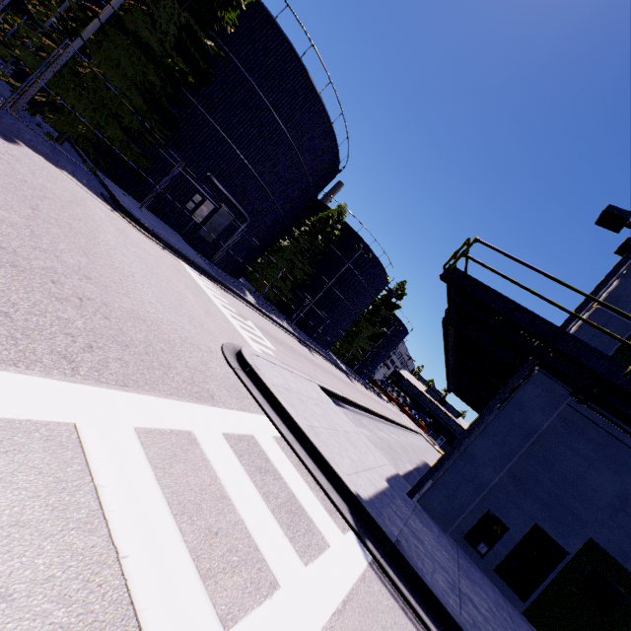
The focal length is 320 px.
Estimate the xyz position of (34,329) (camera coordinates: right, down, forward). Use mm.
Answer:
(-2858, 145, 3203)

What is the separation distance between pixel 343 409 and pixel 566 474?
8.93 m

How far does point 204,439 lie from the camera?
154 inches

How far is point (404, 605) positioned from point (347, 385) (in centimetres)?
2073

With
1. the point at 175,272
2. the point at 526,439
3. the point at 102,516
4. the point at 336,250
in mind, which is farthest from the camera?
the point at 336,250

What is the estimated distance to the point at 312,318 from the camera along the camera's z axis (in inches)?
1419

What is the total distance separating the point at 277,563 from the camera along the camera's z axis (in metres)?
3.12

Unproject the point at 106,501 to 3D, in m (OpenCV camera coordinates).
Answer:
(-1.53, 1.36, 2.31)

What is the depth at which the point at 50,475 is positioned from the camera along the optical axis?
216 cm

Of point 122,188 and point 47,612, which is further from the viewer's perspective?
point 122,188

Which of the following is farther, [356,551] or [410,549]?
[410,549]

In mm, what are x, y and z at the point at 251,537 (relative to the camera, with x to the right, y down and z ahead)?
(-632, 2209, 3135)

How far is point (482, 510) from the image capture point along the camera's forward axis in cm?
823

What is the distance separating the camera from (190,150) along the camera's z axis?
17.4m

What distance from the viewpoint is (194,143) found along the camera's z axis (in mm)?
17312

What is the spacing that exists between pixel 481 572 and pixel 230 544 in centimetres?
809

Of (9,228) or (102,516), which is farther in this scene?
(9,228)

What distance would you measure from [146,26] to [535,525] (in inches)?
817

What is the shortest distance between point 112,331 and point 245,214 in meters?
17.3

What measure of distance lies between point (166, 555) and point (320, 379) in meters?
14.3

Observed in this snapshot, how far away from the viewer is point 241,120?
58.5 ft

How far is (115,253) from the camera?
7.34m

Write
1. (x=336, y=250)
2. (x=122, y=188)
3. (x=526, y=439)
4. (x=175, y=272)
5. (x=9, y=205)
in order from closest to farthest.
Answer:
(x=9, y=205) → (x=526, y=439) → (x=175, y=272) → (x=122, y=188) → (x=336, y=250)
